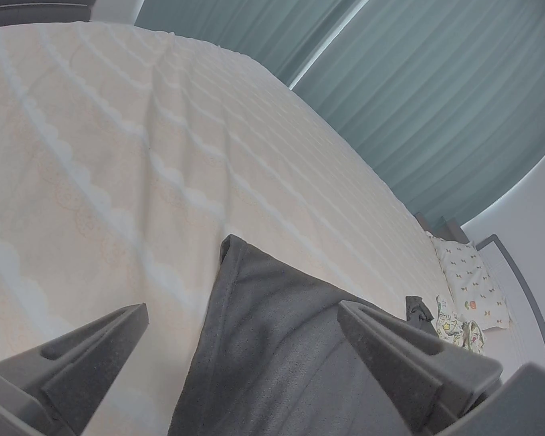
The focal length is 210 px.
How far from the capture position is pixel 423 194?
1.51m

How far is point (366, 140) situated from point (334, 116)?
289mm

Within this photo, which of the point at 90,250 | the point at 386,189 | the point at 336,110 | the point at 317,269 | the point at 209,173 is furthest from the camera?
the point at 336,110

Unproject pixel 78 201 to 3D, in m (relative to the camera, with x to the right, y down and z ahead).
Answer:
(-0.137, -0.010, 0.109)

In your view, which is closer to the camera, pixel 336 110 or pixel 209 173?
pixel 209 173

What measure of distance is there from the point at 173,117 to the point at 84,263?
20.9 cm

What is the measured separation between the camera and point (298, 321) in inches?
7.05

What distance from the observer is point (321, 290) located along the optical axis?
22.1 cm

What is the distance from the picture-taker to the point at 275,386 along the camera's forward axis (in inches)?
5.00

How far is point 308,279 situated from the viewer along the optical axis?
22.0 cm

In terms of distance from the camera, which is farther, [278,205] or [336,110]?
[336,110]

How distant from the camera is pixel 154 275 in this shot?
126 millimetres

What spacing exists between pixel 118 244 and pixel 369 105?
1.58m

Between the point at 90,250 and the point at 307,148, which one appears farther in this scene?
the point at 307,148

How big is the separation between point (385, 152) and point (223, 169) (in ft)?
5.03

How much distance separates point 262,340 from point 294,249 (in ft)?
0.40

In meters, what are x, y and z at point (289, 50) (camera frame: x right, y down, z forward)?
(0.152, -1.124, 1.162)

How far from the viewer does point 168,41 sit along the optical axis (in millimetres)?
386

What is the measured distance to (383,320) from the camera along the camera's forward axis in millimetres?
74

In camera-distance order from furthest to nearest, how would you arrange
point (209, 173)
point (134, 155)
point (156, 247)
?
point (209, 173), point (134, 155), point (156, 247)

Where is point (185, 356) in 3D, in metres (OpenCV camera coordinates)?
(-0.052, 0.089, 0.110)

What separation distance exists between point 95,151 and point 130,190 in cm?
5.4

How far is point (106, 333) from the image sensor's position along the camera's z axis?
55 millimetres
